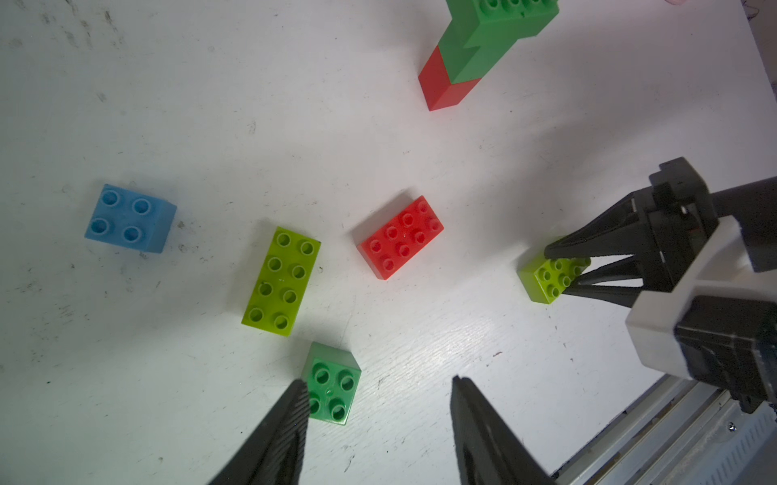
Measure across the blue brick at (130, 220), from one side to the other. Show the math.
True size: about 3.1 cm
Edges: (124, 247), (138, 193)
Apparent size = sqrt((138 - 124)^2 + (247 - 193)^2) = 56 px
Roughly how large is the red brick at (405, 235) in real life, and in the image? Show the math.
True size: about 6.6 cm
Edges: (367, 264), (435, 214)
Apparent size = sqrt((435 - 367)^2 + (264 - 214)^2) = 84 px
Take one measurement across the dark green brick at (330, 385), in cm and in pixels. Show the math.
True size: about 3.2 cm
Edges: (303, 377), (355, 392)
Apparent size = sqrt((355 - 303)^2 + (392 - 377)^2) = 54 px
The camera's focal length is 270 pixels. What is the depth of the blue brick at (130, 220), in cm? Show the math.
Distance = focal length * true size / apparent size = 270 * 3.1 / 56 = 14.9 cm
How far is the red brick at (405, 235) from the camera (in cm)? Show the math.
Distance = focal length * true size / apparent size = 270 * 6.6 / 84 = 21.2 cm
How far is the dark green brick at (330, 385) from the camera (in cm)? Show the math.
Distance = focal length * true size / apparent size = 270 * 3.2 / 54 = 16.0 cm
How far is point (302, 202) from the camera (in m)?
0.209
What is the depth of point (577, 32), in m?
0.311
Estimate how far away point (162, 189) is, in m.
0.184
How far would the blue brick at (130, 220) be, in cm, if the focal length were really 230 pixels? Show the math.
Distance = focal length * true size / apparent size = 230 * 3.1 / 56 = 12.7 cm
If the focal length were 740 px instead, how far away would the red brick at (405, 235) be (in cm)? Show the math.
Distance = focal length * true size / apparent size = 740 * 6.6 / 84 = 58.1 cm
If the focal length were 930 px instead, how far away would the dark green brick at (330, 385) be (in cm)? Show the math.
Distance = focal length * true size / apparent size = 930 * 3.2 / 54 = 55.1 cm
